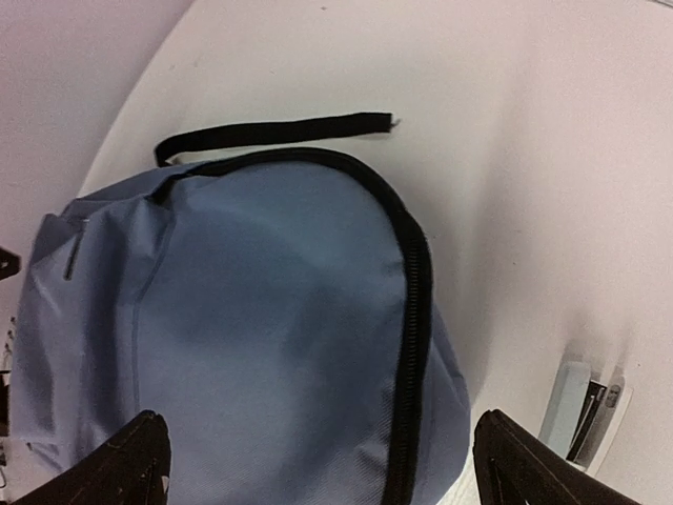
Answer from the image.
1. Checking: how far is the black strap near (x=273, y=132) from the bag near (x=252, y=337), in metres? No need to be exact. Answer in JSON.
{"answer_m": 0.24}
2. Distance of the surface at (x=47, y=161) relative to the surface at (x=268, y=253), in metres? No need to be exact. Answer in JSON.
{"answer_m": 0.53}
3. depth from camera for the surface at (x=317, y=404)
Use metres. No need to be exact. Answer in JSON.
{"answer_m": 0.16}
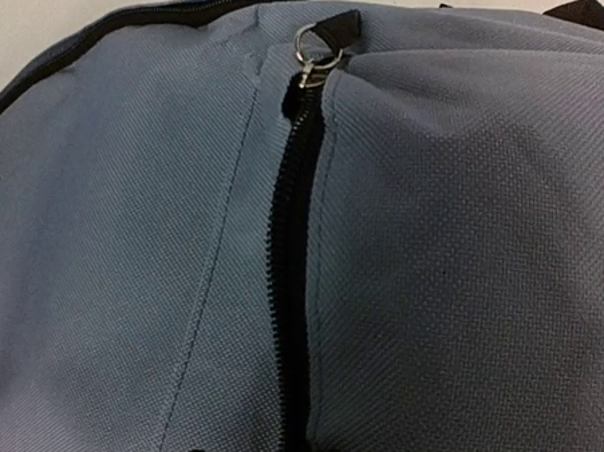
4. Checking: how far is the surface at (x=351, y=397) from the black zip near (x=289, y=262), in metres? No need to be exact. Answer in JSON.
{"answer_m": 0.04}
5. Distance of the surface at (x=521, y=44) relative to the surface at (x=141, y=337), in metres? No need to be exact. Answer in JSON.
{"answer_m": 0.15}
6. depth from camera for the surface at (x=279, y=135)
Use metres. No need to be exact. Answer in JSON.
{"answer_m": 0.13}
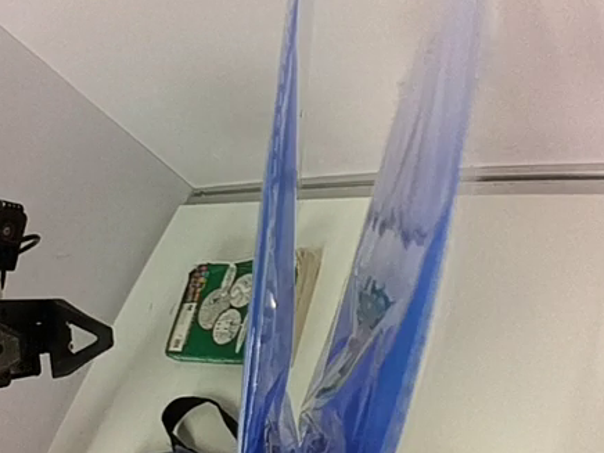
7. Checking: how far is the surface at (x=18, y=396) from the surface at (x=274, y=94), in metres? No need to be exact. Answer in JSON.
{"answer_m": 0.62}
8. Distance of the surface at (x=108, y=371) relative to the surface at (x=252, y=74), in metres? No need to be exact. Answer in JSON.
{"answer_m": 0.50}
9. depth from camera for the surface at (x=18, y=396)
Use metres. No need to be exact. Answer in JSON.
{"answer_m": 0.65}
